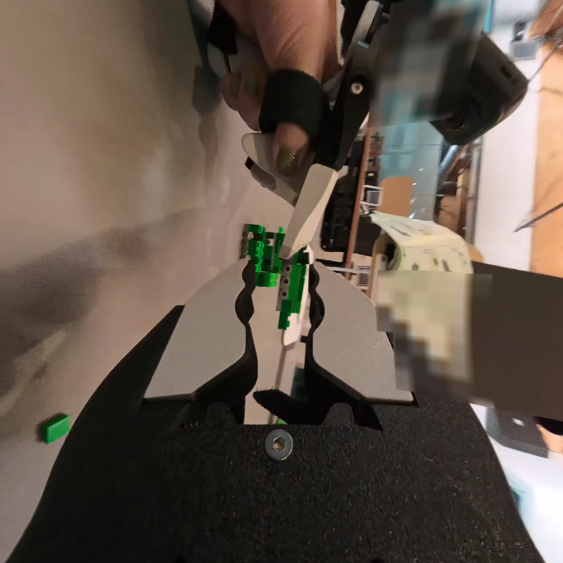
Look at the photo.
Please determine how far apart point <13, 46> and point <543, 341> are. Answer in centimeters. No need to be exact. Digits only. 76
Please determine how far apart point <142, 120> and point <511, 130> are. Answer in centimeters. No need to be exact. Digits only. 551
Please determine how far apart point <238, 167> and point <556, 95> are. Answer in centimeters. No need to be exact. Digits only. 590
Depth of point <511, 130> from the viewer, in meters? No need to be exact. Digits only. 3.63
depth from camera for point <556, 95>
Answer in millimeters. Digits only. 3499
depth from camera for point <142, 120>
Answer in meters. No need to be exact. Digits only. 0.12
